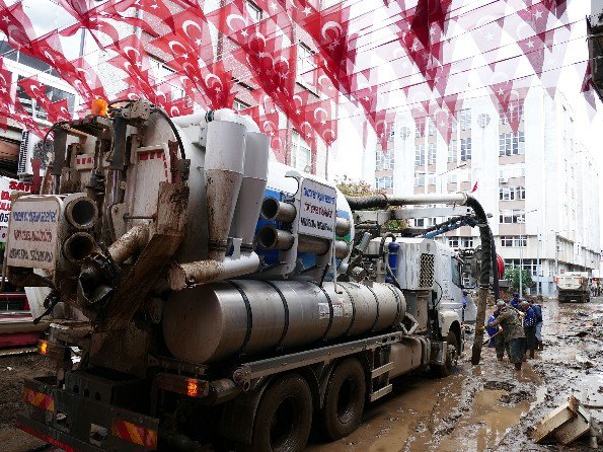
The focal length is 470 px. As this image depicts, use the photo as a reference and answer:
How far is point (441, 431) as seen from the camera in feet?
21.4

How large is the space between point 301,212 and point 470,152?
51681 millimetres

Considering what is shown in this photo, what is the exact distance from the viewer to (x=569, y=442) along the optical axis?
19.1 feet

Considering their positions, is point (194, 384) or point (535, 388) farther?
point (535, 388)

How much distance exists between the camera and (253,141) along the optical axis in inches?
181

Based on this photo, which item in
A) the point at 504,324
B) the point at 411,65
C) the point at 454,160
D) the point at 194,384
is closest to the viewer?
the point at 194,384

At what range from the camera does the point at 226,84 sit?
1186 cm

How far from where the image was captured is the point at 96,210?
13.8 feet

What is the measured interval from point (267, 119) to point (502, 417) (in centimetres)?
990

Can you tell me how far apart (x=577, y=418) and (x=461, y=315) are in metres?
5.22

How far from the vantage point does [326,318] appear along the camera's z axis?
18.2 ft

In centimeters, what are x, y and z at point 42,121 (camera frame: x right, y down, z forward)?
(-797, -323, 1457)

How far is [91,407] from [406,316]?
570 cm

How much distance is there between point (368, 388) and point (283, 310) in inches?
109

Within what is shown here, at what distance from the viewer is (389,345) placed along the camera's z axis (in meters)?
7.46

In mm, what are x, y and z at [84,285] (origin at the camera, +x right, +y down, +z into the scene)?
(-1697, 464, 3703)

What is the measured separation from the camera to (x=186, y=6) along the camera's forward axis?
9.22m

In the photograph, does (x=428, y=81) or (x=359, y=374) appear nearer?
(x=359, y=374)

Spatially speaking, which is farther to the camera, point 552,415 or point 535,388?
point 535,388

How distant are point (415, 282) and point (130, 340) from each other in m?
5.71

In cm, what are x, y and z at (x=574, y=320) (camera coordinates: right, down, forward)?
(1474, 512, 2470)

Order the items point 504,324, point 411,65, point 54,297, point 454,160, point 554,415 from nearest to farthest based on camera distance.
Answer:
1. point 54,297
2. point 554,415
3. point 411,65
4. point 504,324
5. point 454,160

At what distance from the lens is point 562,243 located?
57079 mm
